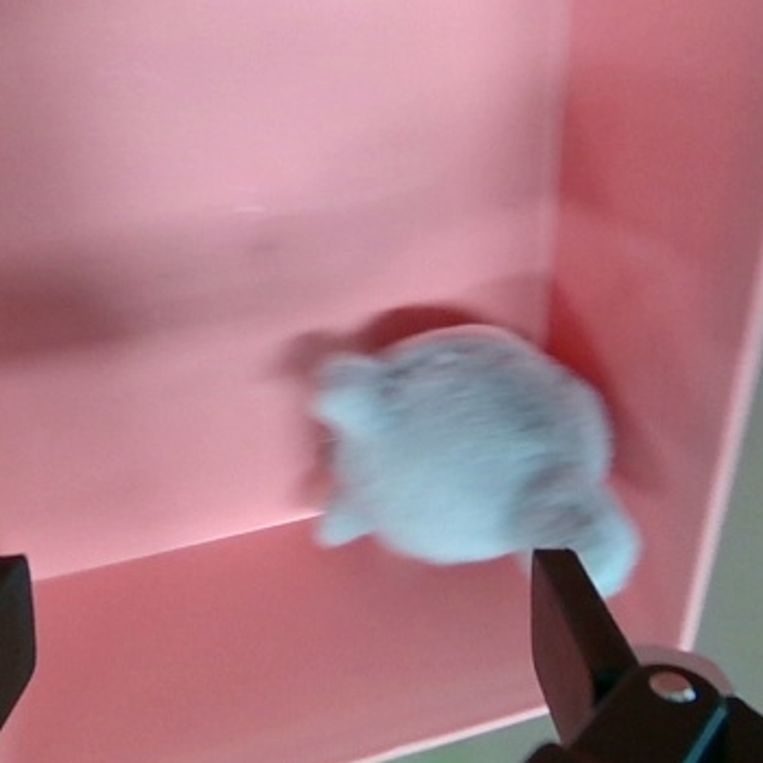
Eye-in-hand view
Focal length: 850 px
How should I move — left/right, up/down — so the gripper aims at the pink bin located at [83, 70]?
61 mm left and 104 mm up
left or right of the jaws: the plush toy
right
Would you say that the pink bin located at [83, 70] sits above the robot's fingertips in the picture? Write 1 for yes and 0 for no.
1
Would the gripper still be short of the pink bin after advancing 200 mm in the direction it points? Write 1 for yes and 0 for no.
0
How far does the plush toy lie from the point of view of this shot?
about 261 mm
